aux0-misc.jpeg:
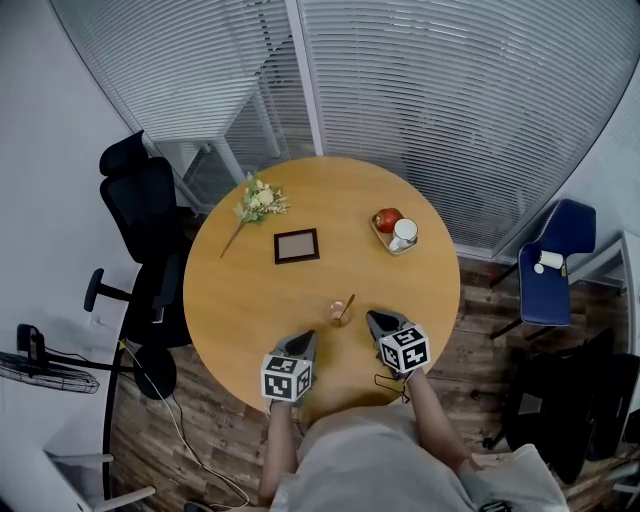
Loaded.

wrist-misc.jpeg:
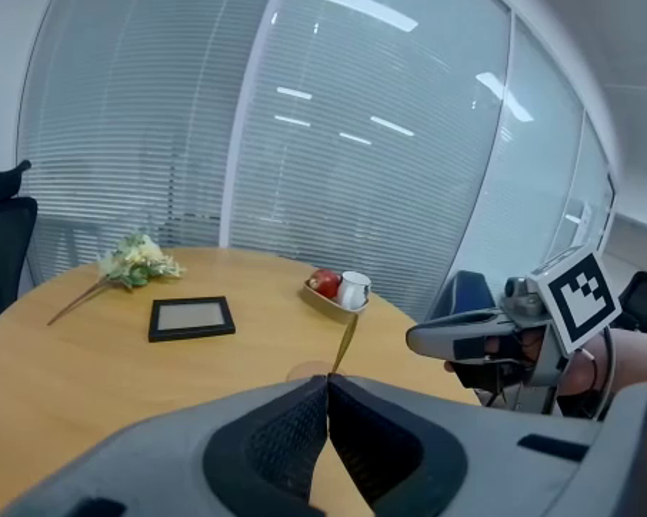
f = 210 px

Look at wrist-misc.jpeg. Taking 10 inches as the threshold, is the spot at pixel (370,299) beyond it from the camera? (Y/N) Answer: Y
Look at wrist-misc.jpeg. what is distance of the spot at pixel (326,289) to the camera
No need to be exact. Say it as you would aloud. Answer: twenty inches
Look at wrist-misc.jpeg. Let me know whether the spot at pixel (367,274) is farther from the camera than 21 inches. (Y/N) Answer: Y
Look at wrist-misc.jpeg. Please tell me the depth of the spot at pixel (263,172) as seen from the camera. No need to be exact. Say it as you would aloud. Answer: twenty-eight inches
